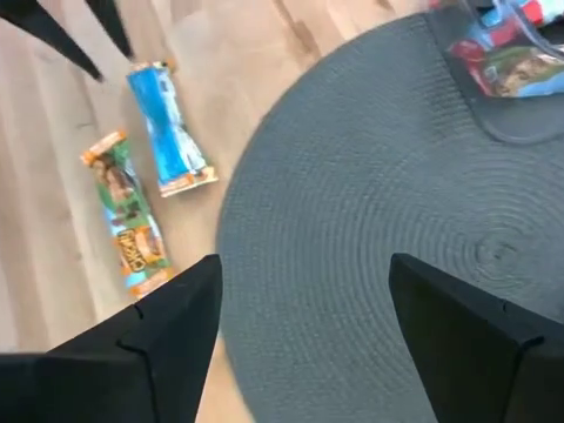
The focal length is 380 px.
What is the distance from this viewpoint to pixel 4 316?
306mm

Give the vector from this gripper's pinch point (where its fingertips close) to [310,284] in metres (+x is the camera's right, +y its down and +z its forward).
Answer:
(0.010, 0.031, 0.150)

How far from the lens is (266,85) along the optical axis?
30.6 cm

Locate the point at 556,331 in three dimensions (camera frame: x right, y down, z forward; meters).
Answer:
(0.045, 0.020, 0.063)

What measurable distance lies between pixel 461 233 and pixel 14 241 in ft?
1.155

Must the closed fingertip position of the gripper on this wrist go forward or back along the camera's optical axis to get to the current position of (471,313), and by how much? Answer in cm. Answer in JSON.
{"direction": "back", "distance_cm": 4.0}

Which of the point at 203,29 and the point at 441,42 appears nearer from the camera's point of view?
the point at 441,42

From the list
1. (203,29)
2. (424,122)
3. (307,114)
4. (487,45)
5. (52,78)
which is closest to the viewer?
(487,45)

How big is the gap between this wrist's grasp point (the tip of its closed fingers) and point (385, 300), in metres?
0.154

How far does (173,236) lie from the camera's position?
29.1cm

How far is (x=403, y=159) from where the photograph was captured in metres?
0.266

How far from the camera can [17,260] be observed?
31.7cm

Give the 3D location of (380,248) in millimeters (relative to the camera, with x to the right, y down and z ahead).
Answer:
(65, 24, 255)

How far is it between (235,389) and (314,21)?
0.285 m

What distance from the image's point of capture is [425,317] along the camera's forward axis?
8.6 centimetres

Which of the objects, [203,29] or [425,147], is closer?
[425,147]

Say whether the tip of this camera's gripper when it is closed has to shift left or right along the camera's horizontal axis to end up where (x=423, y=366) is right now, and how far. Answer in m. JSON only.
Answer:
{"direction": "right", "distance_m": 0.023}

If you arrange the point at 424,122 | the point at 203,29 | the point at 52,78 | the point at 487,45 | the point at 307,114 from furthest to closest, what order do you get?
the point at 52,78 > the point at 203,29 > the point at 307,114 > the point at 424,122 > the point at 487,45

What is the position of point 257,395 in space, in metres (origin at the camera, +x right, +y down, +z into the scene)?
(-0.016, 0.120, 0.249)

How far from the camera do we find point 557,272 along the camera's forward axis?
229 mm

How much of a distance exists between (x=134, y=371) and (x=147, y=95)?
0.288 metres

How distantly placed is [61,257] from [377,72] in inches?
11.39

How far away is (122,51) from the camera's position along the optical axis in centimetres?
27.4

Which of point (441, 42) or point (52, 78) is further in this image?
point (52, 78)

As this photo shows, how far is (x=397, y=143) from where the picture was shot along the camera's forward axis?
0.885 ft

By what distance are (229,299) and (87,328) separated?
11.6cm

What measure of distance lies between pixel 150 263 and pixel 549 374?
10.11 inches
